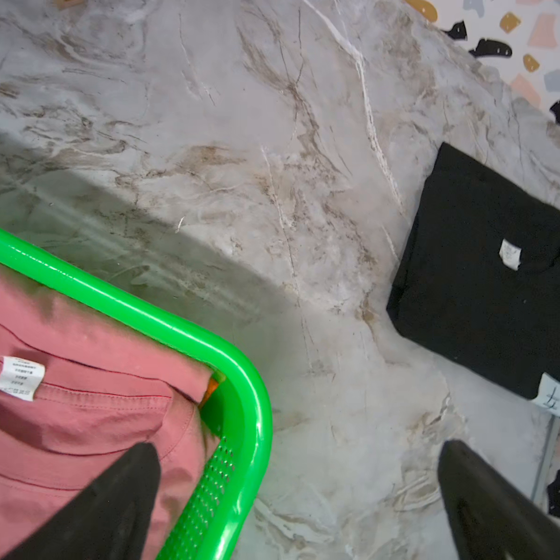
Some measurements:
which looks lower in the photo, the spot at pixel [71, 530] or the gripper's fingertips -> The spot at pixel [71, 530]
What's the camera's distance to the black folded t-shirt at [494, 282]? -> 37.7 centimetres
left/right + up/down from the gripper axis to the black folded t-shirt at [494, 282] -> 23.0 centimetres right, 8.4 centimetres down
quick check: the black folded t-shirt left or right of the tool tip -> Right
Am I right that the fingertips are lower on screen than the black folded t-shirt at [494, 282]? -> Yes
